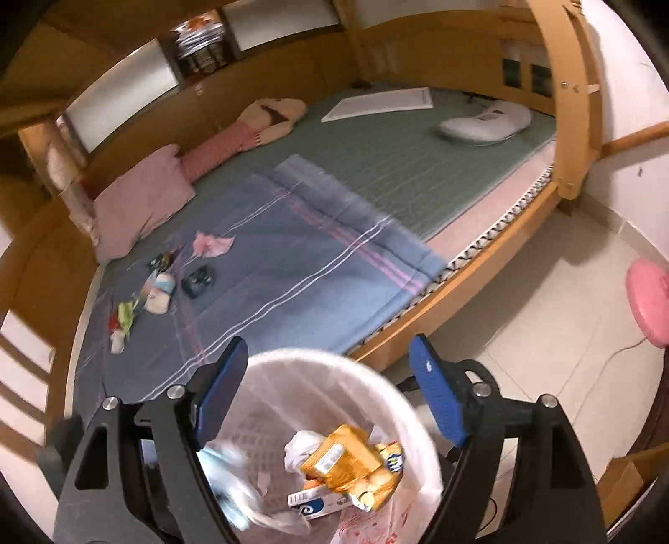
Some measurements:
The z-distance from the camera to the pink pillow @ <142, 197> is 34 in.
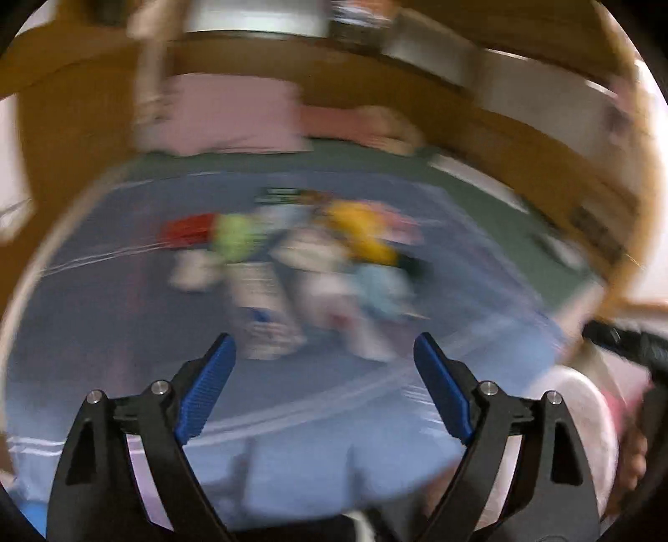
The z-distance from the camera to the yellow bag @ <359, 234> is 13 in.
